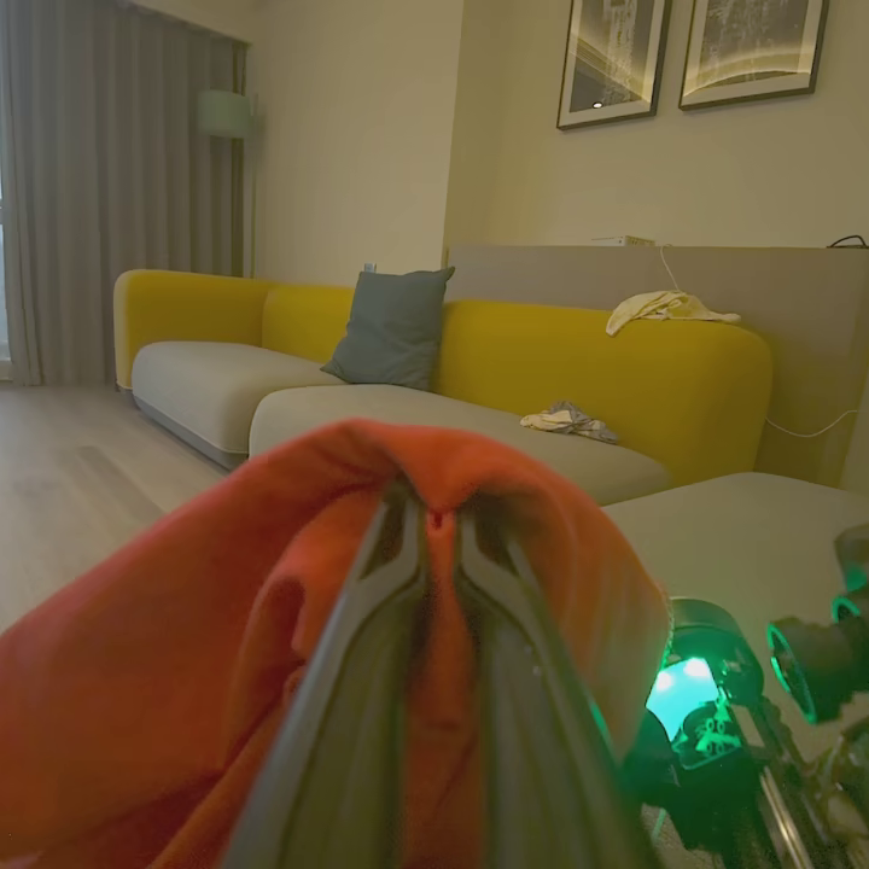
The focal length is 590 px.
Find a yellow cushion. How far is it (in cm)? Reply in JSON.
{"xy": [672, 378], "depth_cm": 144.3}
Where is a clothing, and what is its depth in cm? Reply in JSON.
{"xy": [565, 420], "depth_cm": 144.8}
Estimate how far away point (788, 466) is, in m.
1.518
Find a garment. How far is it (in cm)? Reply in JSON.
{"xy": [651, 305], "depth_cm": 158.7}
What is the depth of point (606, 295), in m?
1.857
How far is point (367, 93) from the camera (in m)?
2.635
